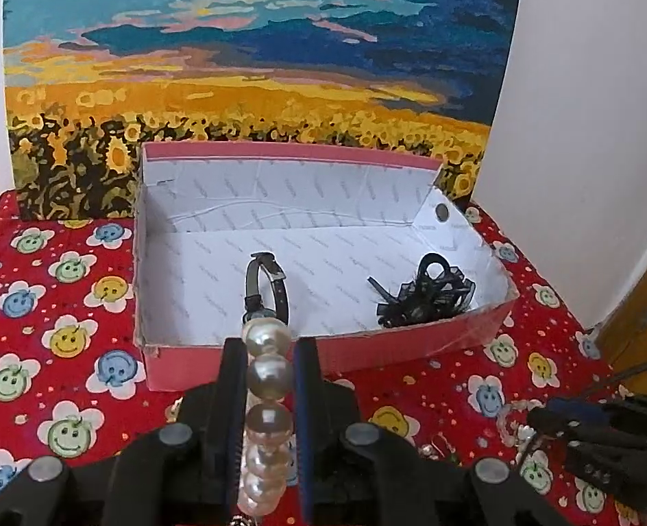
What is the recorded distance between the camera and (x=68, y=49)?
258mm

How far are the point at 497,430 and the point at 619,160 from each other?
2.188ft

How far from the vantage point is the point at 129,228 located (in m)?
0.348

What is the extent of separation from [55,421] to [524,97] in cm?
60.5

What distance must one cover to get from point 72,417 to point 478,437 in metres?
0.266

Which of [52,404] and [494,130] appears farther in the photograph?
[494,130]

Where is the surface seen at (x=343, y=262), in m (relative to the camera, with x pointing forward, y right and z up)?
(0.373, 0.018, 0.001)

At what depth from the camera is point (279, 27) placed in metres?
0.312

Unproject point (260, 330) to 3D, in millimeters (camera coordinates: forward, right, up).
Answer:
(125, -19, -20)

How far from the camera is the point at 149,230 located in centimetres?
34.2

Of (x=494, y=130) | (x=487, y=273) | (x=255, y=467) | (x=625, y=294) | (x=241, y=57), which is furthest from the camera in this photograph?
(x=625, y=294)

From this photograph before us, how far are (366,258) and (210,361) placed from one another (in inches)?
7.79

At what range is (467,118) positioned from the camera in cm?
42.5

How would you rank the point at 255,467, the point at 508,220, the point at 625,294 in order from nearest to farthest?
the point at 255,467 → the point at 508,220 → the point at 625,294

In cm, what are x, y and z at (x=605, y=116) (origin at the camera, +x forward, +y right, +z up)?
(57.0, 49.2, 23.8)

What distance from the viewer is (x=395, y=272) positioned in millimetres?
378

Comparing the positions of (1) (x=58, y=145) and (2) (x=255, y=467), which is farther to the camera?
(1) (x=58, y=145)

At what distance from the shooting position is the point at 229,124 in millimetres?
346

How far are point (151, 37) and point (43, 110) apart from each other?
0.111m

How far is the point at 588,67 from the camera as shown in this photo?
495mm

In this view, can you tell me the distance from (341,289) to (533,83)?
39.8cm

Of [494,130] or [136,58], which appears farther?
[494,130]

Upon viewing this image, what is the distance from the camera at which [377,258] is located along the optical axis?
388 millimetres
